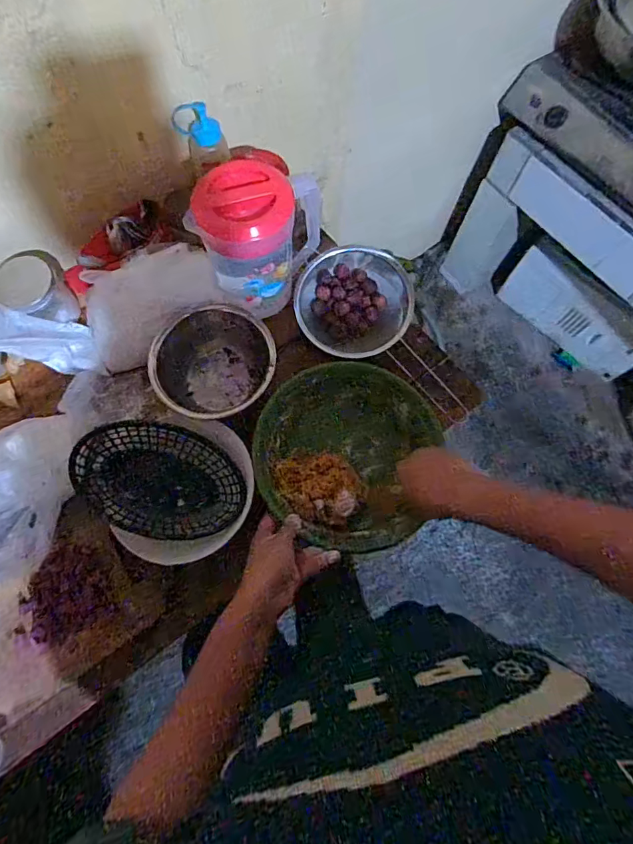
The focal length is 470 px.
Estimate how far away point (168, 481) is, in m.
0.577
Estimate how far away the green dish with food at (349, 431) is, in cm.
64.3
